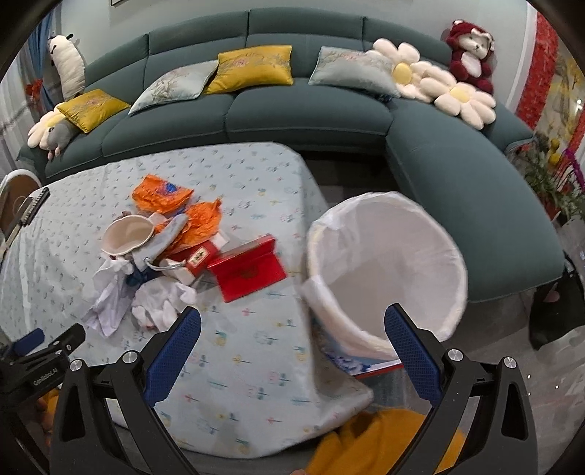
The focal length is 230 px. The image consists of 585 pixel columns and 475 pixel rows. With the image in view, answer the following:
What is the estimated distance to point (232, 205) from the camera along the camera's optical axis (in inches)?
14.89

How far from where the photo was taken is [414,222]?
1.185ft

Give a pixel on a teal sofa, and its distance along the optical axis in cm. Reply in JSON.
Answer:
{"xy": [299, 109], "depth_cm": 79.5}

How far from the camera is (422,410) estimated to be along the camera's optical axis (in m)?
0.51

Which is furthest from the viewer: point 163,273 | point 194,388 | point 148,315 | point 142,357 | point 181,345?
point 163,273

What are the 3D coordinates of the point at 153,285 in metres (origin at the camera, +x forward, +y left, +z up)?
(0.266, 0.194, -0.055)

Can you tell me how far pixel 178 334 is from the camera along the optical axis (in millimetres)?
85

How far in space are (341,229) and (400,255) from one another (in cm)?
16.1

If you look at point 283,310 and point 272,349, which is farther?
point 283,310

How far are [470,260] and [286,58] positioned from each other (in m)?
1.23

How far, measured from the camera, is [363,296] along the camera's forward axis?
0.49 meters

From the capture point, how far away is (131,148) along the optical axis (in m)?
0.79

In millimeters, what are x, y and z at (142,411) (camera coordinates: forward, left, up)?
(41, 45, -49)

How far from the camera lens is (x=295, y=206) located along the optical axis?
0.38 m

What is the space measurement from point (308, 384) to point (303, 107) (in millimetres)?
918

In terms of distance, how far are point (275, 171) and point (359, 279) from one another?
0.983ft

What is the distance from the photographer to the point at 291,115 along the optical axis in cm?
80.0

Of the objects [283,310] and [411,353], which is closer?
[411,353]

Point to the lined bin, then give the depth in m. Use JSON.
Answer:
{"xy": [388, 270], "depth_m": 0.456}
